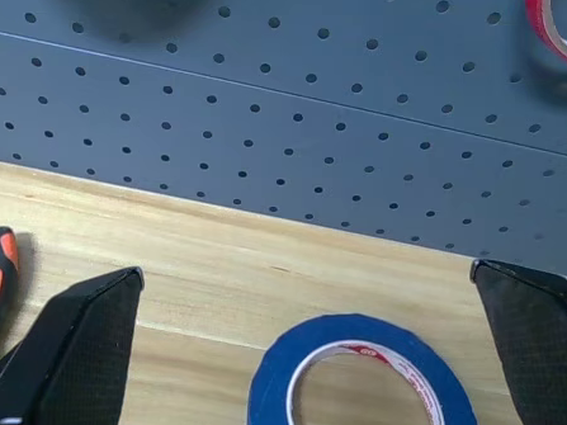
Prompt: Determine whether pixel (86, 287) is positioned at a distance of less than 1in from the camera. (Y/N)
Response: N

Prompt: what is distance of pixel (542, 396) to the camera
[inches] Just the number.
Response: 3.2

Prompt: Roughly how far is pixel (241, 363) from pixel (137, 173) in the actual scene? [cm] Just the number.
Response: 14.2

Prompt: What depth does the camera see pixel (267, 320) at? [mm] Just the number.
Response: 271

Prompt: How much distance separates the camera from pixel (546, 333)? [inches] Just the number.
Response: 3.2

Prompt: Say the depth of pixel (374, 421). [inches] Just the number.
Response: 9.5

